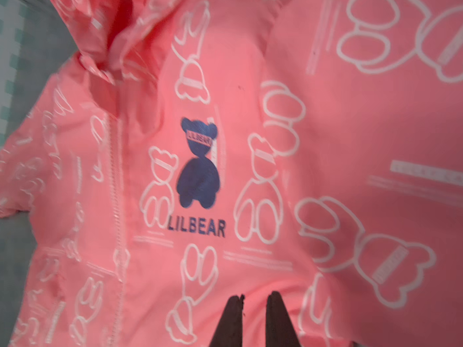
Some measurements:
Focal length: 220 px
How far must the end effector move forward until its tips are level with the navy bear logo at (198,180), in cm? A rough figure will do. Approximately 9 centimetres.
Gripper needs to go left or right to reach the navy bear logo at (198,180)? Left.
